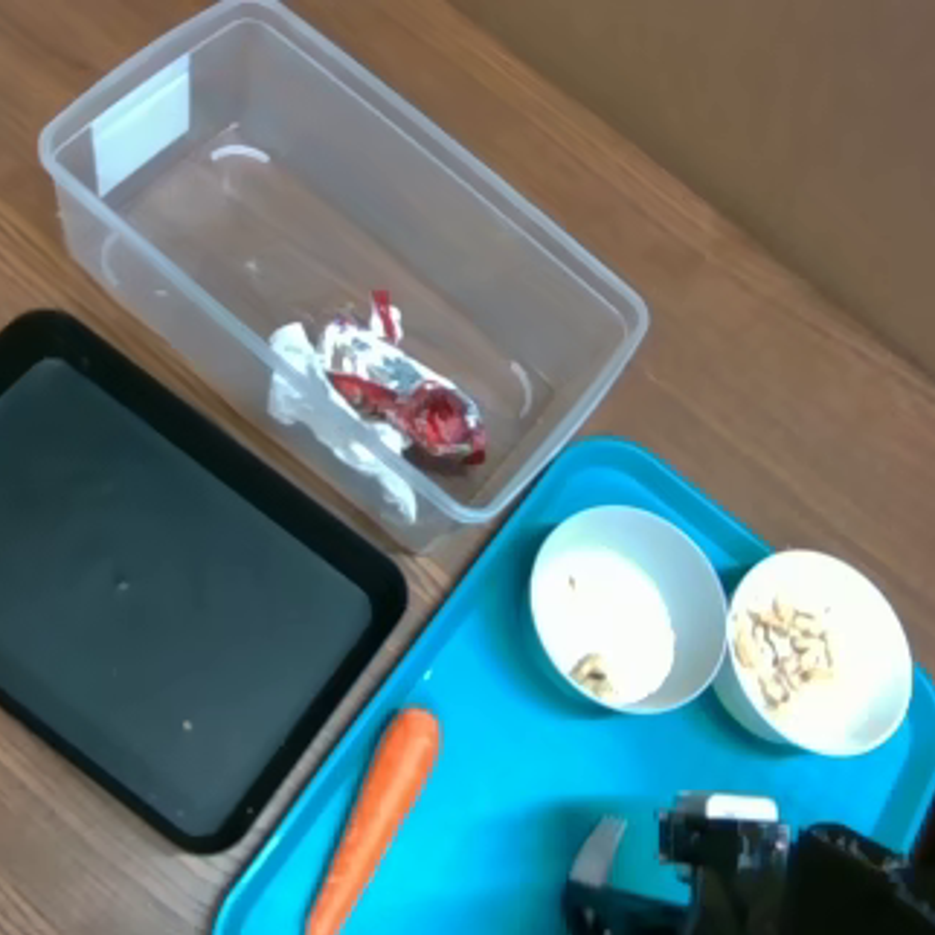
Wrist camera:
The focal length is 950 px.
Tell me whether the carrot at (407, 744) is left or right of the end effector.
right
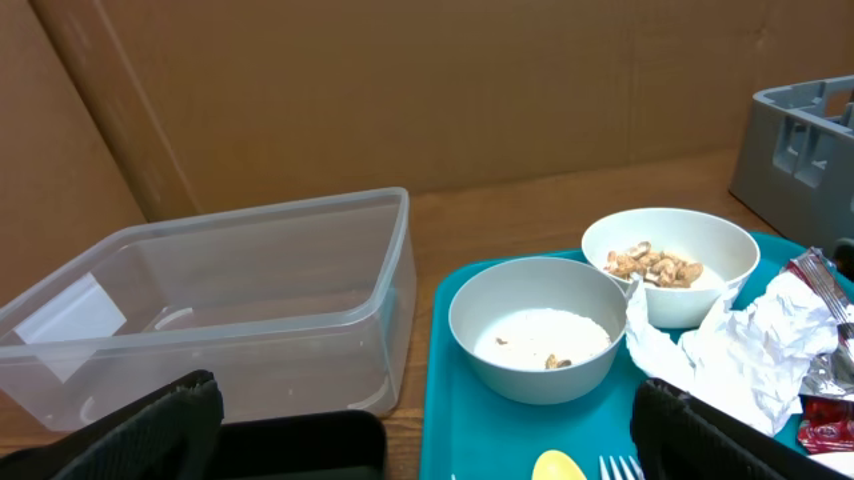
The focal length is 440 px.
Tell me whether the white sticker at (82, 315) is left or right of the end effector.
left
